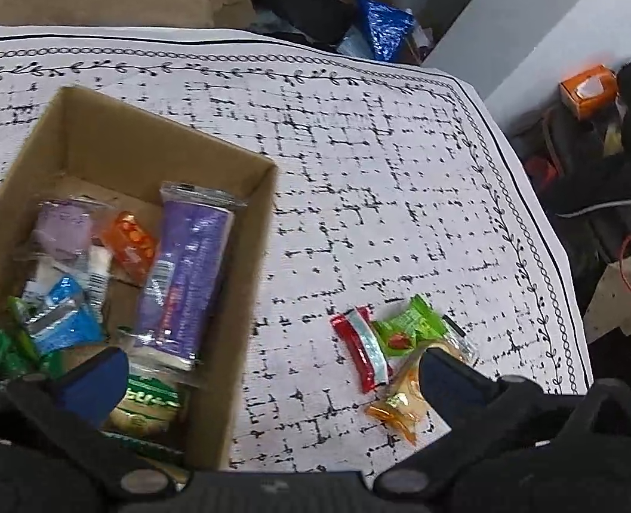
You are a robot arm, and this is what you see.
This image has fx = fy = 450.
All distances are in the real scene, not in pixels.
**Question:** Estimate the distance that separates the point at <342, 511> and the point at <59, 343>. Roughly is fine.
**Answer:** ~24 centimeters

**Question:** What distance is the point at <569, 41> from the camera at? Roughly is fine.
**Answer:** ~79 centimeters

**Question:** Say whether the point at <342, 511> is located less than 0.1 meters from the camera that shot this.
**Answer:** yes

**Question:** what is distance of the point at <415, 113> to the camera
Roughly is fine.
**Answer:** ~54 centimeters

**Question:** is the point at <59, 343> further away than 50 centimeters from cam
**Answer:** no

